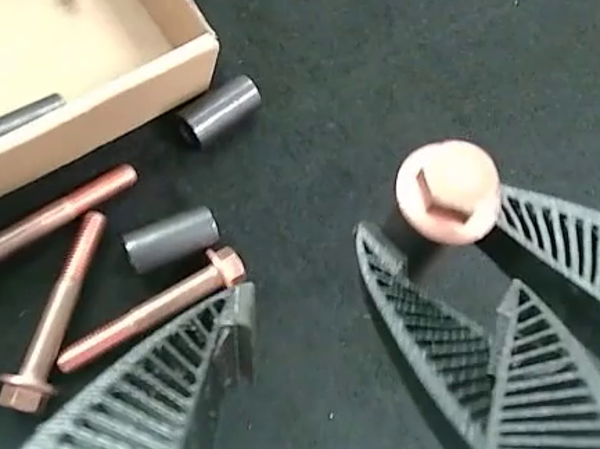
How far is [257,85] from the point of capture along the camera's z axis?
0.248 metres

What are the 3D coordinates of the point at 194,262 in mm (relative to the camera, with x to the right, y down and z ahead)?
(-39, 14, 230)

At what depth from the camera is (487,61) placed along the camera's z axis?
0.878ft

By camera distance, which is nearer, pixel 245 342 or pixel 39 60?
pixel 245 342

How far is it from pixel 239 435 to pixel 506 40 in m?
0.197

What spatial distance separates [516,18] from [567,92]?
3.9 cm

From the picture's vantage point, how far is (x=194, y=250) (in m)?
0.225

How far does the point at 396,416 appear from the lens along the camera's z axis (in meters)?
0.232

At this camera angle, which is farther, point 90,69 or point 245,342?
point 90,69

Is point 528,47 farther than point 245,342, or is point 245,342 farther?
point 528,47

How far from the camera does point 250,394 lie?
0.225 meters

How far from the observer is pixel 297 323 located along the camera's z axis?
232 millimetres

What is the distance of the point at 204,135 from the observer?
0.233 meters

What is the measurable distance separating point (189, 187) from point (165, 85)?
4.0 centimetres

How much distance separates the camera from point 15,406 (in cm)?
20.2

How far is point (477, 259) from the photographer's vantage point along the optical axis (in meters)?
0.250

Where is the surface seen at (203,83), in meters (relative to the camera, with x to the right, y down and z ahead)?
(-0.036, -0.052, 0.232)

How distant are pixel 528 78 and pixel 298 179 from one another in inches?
4.44

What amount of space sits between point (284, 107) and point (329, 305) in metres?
0.080

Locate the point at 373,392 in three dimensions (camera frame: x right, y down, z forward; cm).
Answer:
(2.7, 6.3, 23.2)

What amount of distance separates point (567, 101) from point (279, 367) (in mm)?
168
